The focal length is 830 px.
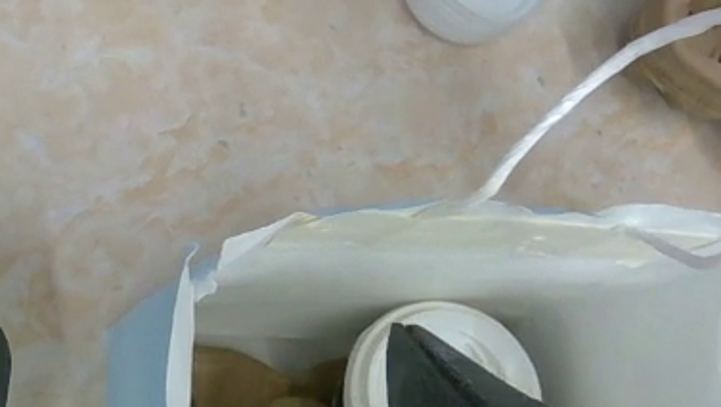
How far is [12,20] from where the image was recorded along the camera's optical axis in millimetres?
482

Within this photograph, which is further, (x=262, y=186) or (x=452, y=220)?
(x=262, y=186)

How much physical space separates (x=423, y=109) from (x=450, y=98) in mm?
23

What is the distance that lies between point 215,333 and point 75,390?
86 mm

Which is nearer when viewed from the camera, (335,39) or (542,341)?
(542,341)

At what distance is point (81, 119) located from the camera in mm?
484

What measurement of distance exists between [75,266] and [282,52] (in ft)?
0.648

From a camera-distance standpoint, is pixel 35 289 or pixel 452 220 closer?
pixel 452 220

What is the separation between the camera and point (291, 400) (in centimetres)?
45.2

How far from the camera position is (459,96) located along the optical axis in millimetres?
596

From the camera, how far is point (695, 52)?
589 mm

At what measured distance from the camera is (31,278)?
450mm

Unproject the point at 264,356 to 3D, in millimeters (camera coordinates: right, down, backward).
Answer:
(-57, 90, -482)

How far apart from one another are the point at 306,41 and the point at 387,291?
0.234 meters

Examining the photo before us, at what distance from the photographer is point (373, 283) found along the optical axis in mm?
364

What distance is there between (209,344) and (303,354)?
0.056 metres

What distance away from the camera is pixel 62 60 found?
0.488 m

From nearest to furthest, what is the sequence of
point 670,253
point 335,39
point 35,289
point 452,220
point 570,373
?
point 452,220
point 670,253
point 570,373
point 35,289
point 335,39

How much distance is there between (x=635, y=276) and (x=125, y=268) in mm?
273

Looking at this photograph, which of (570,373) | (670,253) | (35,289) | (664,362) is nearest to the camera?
(670,253)

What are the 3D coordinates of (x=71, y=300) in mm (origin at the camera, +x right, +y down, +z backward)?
(-167, 56, -456)

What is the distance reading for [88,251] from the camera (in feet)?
1.532

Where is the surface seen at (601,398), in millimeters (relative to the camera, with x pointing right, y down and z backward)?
(106, 89, -397)
